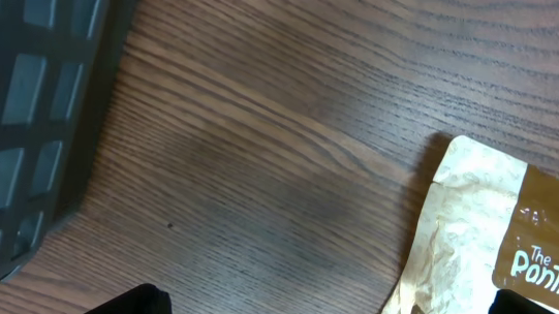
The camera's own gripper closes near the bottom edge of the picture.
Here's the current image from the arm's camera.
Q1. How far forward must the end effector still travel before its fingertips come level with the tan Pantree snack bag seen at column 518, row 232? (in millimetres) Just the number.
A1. 73

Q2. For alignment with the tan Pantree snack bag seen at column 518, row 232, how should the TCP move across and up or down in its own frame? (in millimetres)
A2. right by 100; down by 25

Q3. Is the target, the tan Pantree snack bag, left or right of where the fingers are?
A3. right

